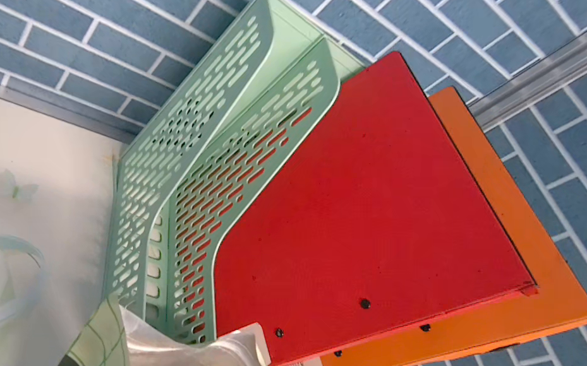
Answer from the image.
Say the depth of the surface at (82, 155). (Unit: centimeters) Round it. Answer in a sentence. The depth of the surface at (82, 155) is 48 centimeters.
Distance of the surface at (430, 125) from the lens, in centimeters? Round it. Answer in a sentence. The surface at (430, 125) appears at a camera distance of 42 centimeters.
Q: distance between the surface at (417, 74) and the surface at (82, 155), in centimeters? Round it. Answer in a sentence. The straight-line distance between the surface at (417, 74) and the surface at (82, 155) is 47 centimeters.
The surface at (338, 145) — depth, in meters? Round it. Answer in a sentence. The surface at (338, 145) appears at a camera distance of 0.46 meters.
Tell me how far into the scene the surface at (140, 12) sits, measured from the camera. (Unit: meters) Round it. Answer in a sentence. In this image, the depth of the surface at (140, 12) is roughly 0.44 meters.
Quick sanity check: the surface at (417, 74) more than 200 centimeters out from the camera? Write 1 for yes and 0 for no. 0
